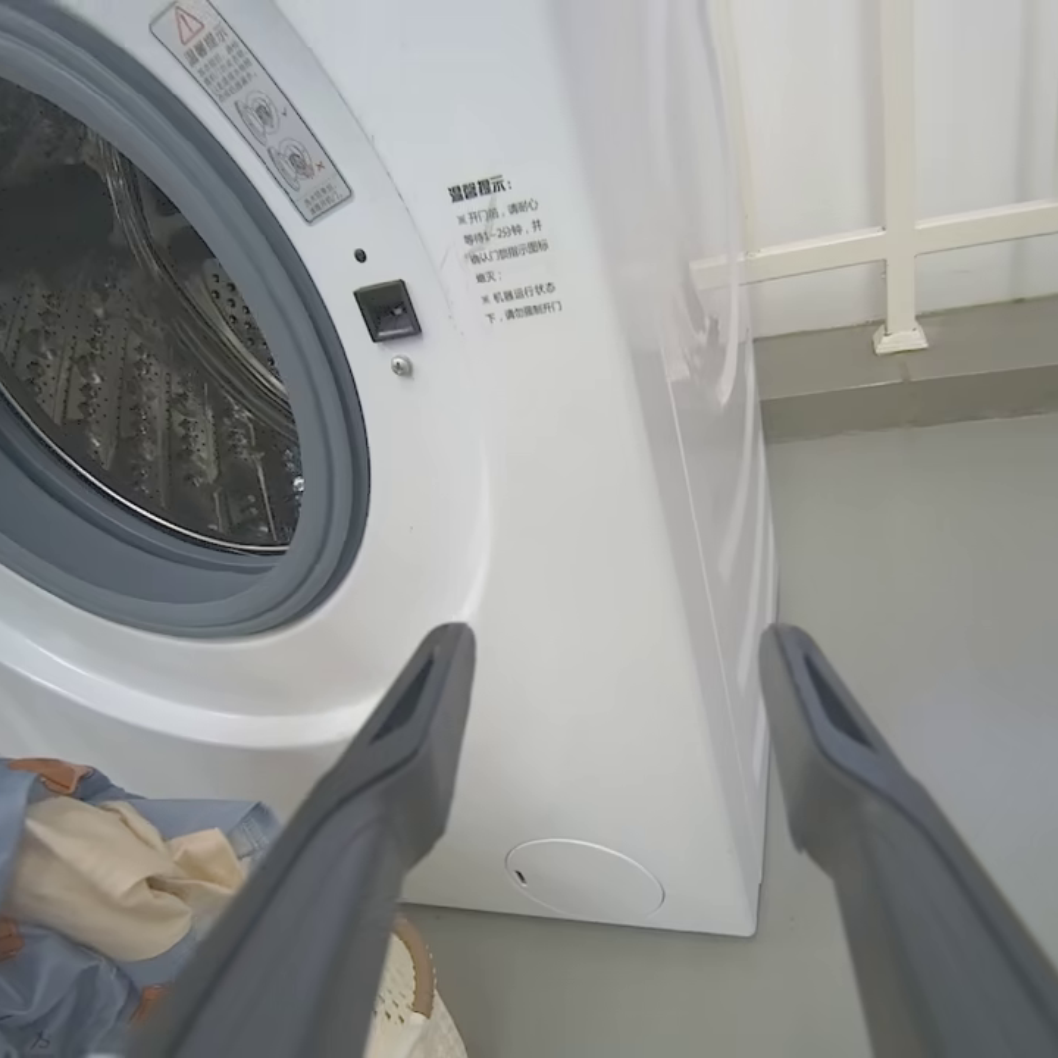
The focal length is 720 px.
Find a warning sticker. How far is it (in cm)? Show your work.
Pixel: (507, 259)
Opposite edges: (492, 176), (521, 320)
Size in the image = √((521 - 492)² + (320 - 176)²) = 147 px
Actual size ≈ 4.4 cm
Depth = focal length × actual size / size in the image = 720 × 4.4 / 147 = 21.6 cm
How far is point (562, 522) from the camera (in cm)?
29.0
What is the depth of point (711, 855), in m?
0.400
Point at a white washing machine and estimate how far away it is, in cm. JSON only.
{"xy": [200, 276], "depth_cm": 61.2}
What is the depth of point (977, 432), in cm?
91.3
